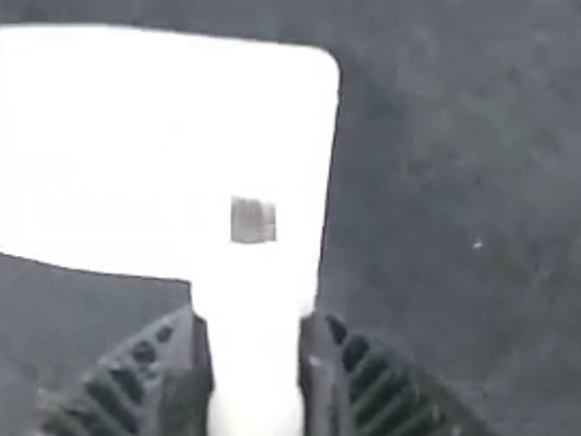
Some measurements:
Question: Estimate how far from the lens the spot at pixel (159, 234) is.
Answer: 12.3 cm.

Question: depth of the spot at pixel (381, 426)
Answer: 10.8 cm.

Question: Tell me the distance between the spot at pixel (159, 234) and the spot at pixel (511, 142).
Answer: 5.1 cm.

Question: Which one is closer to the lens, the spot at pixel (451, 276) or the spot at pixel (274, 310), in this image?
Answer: The spot at pixel (274, 310).

